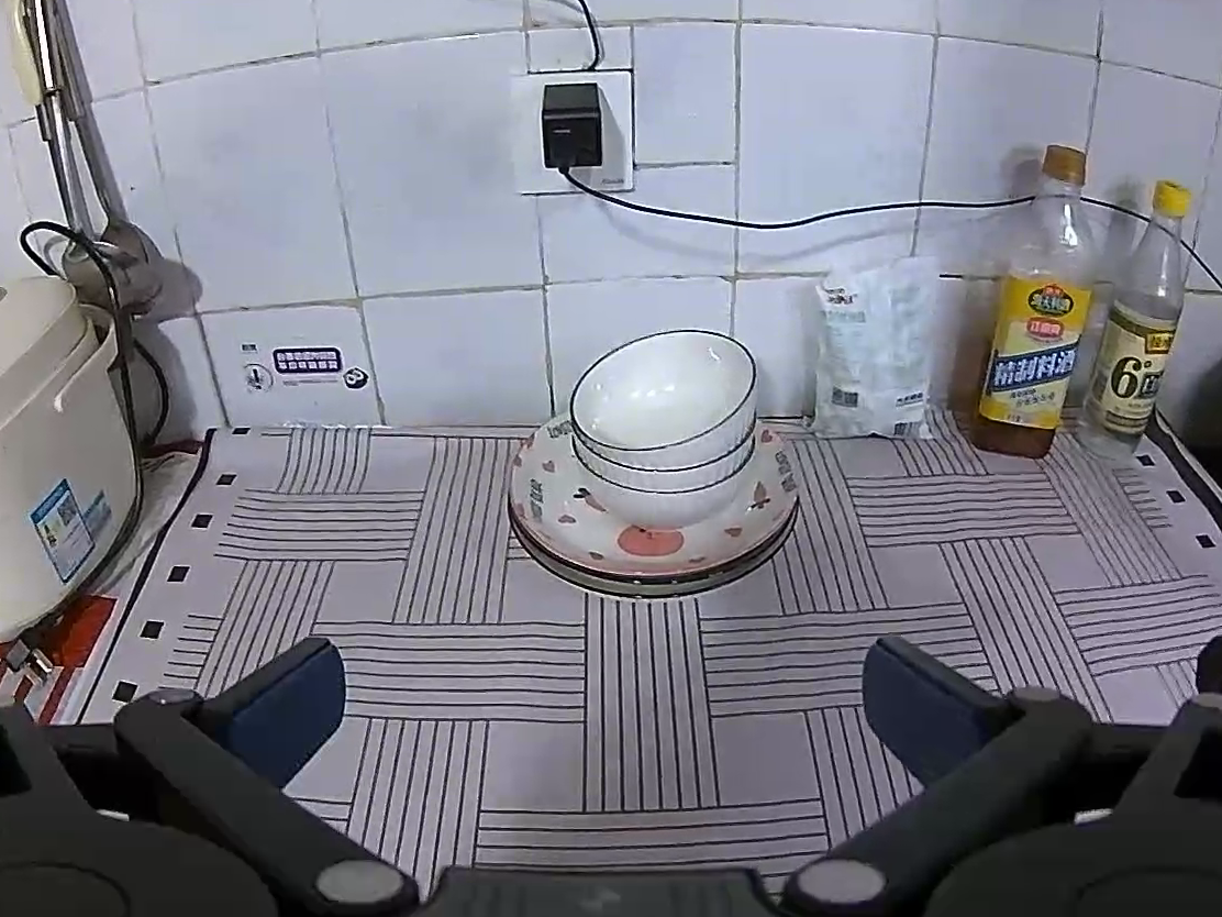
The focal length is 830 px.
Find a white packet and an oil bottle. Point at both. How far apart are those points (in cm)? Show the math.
White packet: pixel (874, 338), depth ≈ 62.1 cm
Oil bottle: pixel (1052, 263), depth ≈ 55.8 cm
Gap in the image plane ≈ 14.7 cm
Depth gap = 62.1 - 55.8 = 6.3 cm
Straight-line distance = √(gap in the image plane² + depth gap²) = √(14.7² + 6.3²) = 16.0 cm
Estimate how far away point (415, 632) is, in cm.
52.0
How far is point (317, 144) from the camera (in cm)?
56.7
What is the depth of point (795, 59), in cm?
53.6
